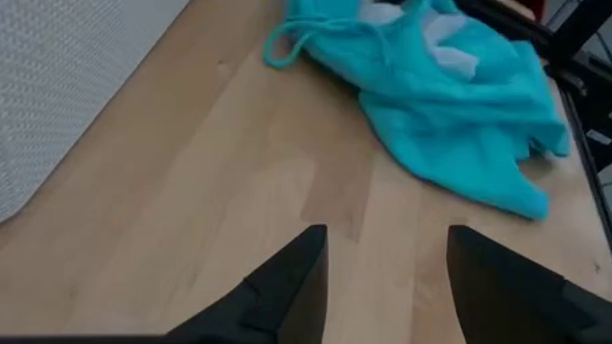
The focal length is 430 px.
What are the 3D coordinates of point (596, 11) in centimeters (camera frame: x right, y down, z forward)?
(40.7, -22.5, 56.2)

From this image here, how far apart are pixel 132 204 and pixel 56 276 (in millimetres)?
52

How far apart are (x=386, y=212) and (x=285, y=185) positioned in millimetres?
76

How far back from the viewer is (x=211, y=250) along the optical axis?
0.245m

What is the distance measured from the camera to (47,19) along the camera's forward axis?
6.89 inches

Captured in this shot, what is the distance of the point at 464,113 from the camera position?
34.4 centimetres

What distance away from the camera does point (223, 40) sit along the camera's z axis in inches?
14.51

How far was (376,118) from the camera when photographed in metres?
0.359

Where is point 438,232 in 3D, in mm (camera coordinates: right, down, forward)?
(99, 45, 313)

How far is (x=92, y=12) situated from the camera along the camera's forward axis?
0.213m

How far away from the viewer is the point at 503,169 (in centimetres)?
35.3

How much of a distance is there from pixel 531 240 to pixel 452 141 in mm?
106

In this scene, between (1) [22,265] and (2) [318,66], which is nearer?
(1) [22,265]

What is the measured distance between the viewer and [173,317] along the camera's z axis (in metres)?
0.216

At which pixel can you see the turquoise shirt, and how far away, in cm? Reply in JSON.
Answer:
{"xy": [445, 78], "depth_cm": 34.2}

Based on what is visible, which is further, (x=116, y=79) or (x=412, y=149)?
(x=412, y=149)

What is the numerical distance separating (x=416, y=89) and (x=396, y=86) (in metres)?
0.017

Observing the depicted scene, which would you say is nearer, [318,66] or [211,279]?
[211,279]
